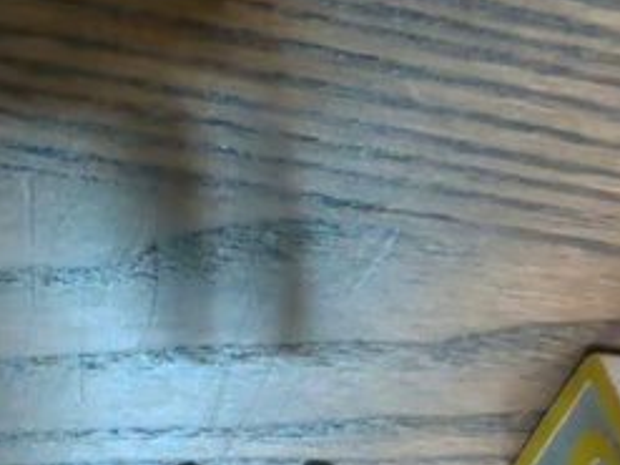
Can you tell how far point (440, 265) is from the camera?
9.9 centimeters
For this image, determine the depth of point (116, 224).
9.1 centimeters
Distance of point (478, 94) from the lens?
8.5 centimeters
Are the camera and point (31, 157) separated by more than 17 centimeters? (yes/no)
no
